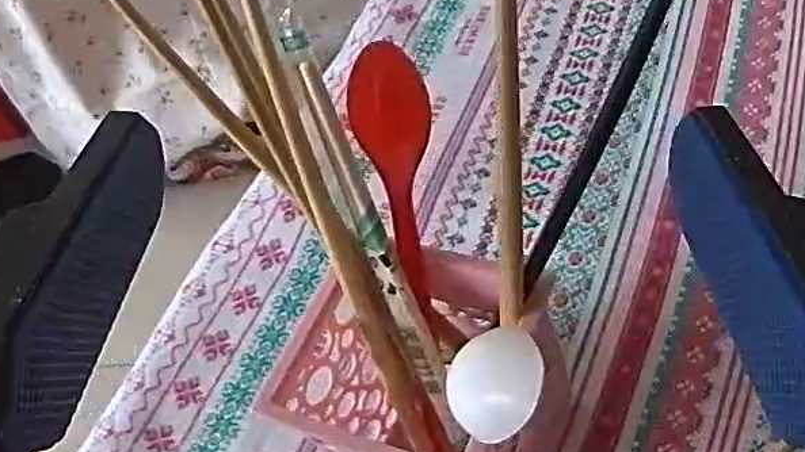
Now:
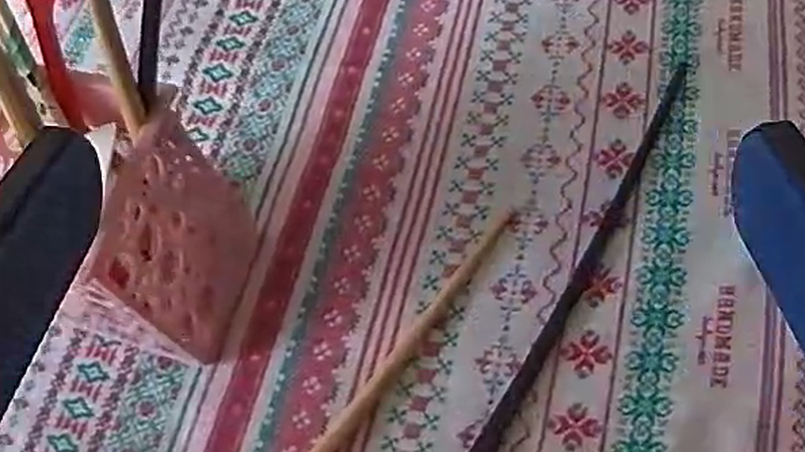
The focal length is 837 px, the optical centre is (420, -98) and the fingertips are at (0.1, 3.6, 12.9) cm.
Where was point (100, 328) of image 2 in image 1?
out of view
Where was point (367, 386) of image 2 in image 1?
out of view
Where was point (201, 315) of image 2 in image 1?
out of view
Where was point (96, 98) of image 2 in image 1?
[460, 280]
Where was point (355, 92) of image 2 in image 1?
[674, 249]
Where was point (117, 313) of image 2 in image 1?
out of view
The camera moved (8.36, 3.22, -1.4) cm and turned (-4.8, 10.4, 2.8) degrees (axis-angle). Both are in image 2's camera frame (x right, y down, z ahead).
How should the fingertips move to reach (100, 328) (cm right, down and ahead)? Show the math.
Same point in image 1: out of view, so can't triangulate
Depth by eye ≈ 29.0 cm
Right of the camera ≈ -13.0 cm
Down from the camera ≈ 17.3 cm
Offset = (right, down, depth) - fingertips = (-13.0, 17.3, 29.0) - (0.1, 3.6, 12.9) = (-13.1, 13.7, 16.1) cm
Would the fingertips close on that exact spot? no
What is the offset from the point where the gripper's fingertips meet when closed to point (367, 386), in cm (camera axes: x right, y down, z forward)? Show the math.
Same point in image 1: out of view, so can't triangulate
Depth by eye ≈ 26.3 cm
Right of the camera ≈ -1.9 cm
Down from the camera ≈ 17.3 cm
Offset = (right, down, depth) - fingertips = (-1.9, 17.3, 26.3) - (0.1, 3.6, 12.9) = (-2.0, 13.7, 13.4) cm
Would the fingertips close on that exact spot? no
